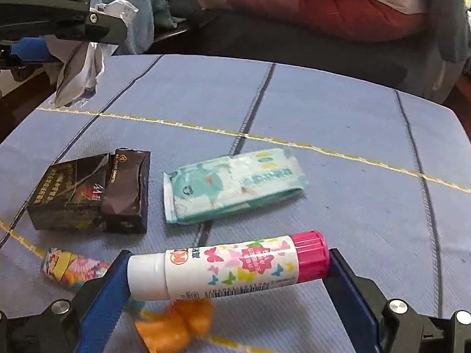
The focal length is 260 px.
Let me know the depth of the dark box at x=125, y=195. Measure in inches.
I'd estimate 6.2 inches.
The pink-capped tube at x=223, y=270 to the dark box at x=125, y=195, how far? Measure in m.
They're about 0.088 metres apart.
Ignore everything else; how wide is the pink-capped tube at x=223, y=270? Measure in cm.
Looks like 2.2 centimetres.
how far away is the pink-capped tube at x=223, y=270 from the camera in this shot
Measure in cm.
Looks like 10.2 centimetres.
